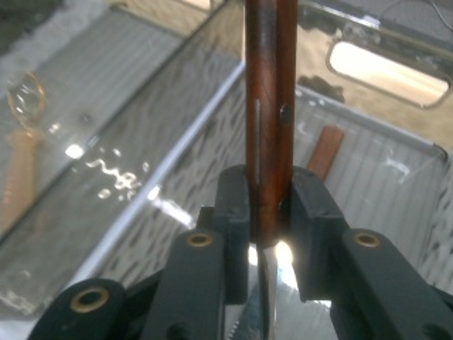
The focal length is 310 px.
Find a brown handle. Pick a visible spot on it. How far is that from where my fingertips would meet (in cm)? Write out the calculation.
Where the fingertips would meet: pixel (263, 188), depth ~ 11.2 cm
Brown handle: pixel (17, 194), depth ~ 21.6 cm
Forward = object depth - fingertip depth = 21.6 - 11.2 = 10.4 cm
Right of the fingertips ~ -16.5 cm
Down from the fingertips ~ 1.1 cm
Total distance = sqrt(forward**2 + right**2 + down**2) = sqrt(10.4**2 + (-16.5)**2 + 1.1**2) = 19.5 cm
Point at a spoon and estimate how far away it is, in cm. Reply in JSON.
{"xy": [26, 95], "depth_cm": 25.2}
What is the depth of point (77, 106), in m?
0.251
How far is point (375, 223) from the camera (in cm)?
21.8
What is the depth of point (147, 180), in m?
0.224
